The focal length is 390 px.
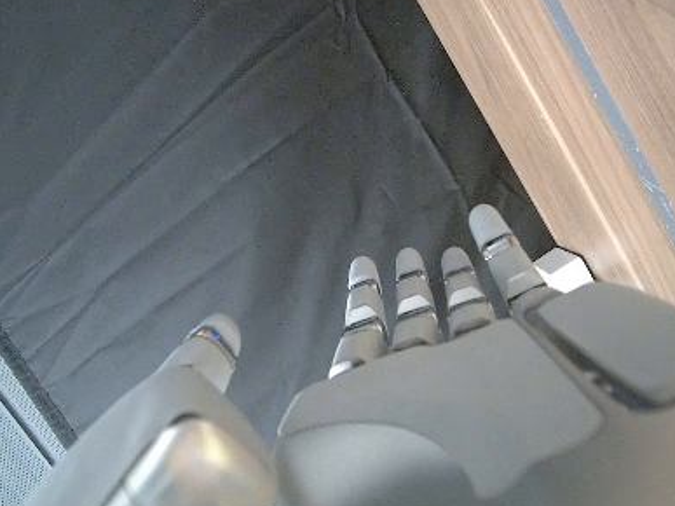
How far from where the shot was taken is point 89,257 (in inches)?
24.54

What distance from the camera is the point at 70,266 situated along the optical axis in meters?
0.63

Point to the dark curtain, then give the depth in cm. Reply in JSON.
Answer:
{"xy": [150, 136], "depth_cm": 58.8}

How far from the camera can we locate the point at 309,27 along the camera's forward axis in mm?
558

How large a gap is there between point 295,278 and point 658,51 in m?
0.48

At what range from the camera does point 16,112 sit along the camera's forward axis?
611 millimetres

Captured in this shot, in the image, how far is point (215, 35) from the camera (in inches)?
22.10

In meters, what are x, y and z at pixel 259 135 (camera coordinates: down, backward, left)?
(-0.160, -0.577, 0.114)

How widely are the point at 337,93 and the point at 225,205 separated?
0.741 ft

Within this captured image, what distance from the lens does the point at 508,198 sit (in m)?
0.57

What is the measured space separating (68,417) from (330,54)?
0.68 meters

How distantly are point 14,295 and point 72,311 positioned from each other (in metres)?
0.10

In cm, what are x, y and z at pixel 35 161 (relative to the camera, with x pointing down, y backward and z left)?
(-13.0, -61.6, 46.4)

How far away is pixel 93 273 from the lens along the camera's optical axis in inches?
24.64

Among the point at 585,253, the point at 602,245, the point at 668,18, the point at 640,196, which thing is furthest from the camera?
the point at 585,253

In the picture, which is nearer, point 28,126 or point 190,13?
point 190,13

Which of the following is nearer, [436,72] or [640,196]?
[640,196]

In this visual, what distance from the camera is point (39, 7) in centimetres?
58.5
